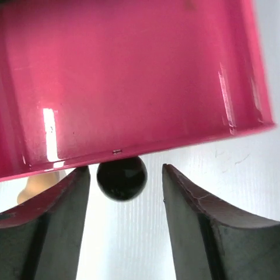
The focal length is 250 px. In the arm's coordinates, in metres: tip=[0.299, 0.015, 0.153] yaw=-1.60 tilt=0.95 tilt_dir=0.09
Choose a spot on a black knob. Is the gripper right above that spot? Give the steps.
Black knob: pixel (122, 179)
Spot straight below the gripper: (124, 169)
Offset right in the picture ≈ 0.001 m
Offset up in the picture ≈ -0.004 m
Picture right, in the arm's axes = (cos(yaw), sin(yaw)) = (cos(-1.60), sin(-1.60)) = (-0.029, -1.000)
Picture up, in the arm's axes = (-sin(yaw), cos(yaw)) = (1.000, -0.029)
Move = offset right × picture right + offset up × picture up = 0.001 × (-0.029, -1.000) + (-0.004) × (1.000, -0.029) = (-0.004, -0.001) m
Goal = tip + move = (0.299, 0.015) + (-0.004, -0.001) = (0.295, 0.014) m
Length of the move = √((-0.004)² + (-0.001)²) = 0.004 m
Lined up (within 0.02 m)? 0.004 < 0.02, so yes
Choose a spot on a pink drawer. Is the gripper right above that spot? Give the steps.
Pink drawer: pixel (114, 82)
Spot straight below the gripper: (124, 169)
Offset right in the picture ≈ -0.009 m
Offset up in the picture ≈ 0.056 m
Picture right, in the arm's axes = (cos(yaw), sin(yaw)) = (cos(-1.60), sin(-1.60)) = (-0.029, -1.000)
Picture up, in the arm's axes = (-sin(yaw), cos(yaw)) = (1.000, -0.029)
Move = offset right × picture right + offset up × picture up = -0.009 × (-0.029, -1.000) + 0.056 × (1.000, -0.029) = (0.056, 0.007) m
Goal = tip + move = (0.299, 0.015) + (0.056, 0.007) = (0.355, 0.022) m
Length of the move = √(0.056² + 0.007²) = 0.056 m
Lined up (within 0.02 m)? 0.056 ≥ 0.02, so no
